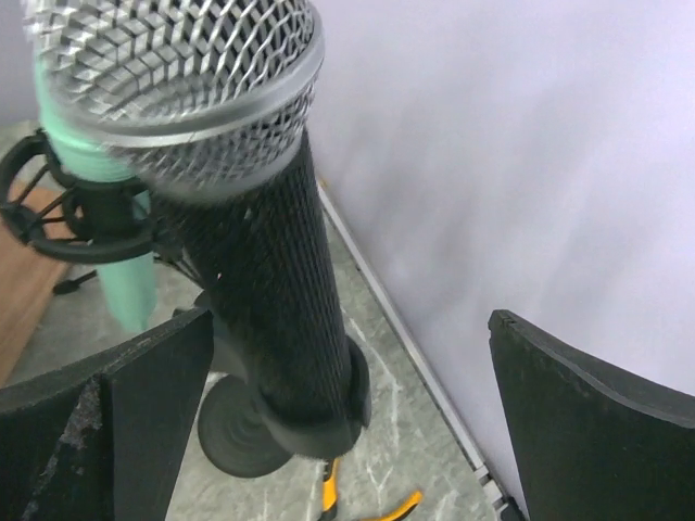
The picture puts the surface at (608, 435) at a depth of 7.3 centimeters.
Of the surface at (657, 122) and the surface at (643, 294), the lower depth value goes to the surface at (657, 122).
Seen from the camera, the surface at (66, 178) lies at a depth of 22.1 centimeters.
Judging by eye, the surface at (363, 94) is 51.6 centimeters from the camera.
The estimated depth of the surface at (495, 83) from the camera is 35.2 centimeters.
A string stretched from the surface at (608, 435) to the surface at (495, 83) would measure 33.1 centimeters.
